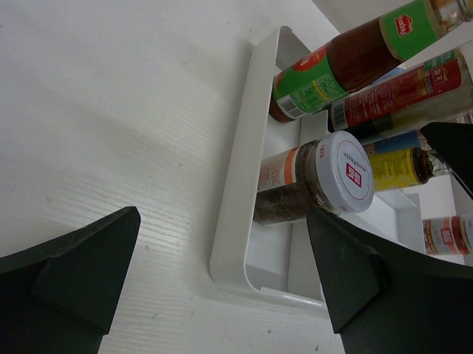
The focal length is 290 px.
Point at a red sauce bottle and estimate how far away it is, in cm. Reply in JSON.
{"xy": [368, 51], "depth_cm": 23.1}
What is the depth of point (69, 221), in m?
0.172
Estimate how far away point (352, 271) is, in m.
0.095
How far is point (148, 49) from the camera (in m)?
0.236
